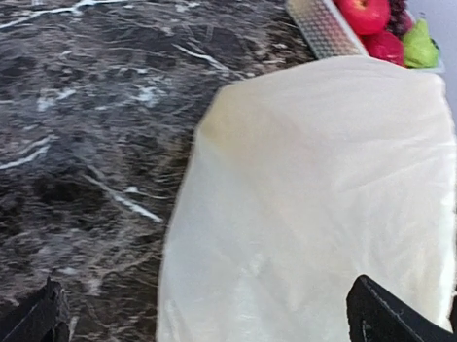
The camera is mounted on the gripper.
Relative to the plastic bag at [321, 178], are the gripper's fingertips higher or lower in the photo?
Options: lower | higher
lower
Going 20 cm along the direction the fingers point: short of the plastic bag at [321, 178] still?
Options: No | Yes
No
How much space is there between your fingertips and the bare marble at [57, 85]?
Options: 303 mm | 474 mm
303 mm
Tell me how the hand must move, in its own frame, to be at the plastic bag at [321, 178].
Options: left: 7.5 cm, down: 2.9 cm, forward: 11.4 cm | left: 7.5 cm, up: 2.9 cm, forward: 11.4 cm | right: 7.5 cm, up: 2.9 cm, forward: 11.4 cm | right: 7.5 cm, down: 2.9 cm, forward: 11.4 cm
right: 7.5 cm, down: 2.9 cm, forward: 11.4 cm
